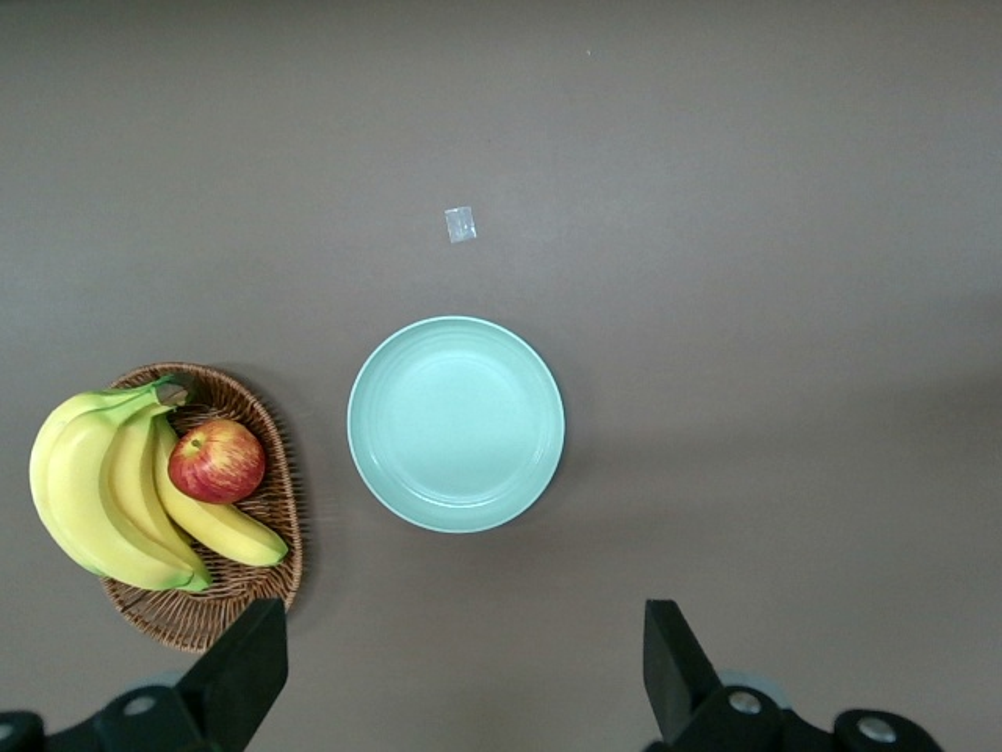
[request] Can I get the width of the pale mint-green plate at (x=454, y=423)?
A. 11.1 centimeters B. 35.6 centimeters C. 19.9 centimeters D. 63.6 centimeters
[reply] C.
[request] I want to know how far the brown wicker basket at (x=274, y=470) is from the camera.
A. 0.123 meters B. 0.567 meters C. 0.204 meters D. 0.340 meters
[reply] B.
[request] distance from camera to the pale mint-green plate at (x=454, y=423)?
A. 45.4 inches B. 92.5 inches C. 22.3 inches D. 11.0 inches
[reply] C.
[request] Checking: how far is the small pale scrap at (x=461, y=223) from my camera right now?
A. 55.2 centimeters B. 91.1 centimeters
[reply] A.
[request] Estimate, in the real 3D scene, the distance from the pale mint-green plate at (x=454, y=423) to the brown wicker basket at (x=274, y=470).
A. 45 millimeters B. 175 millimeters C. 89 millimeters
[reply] B.
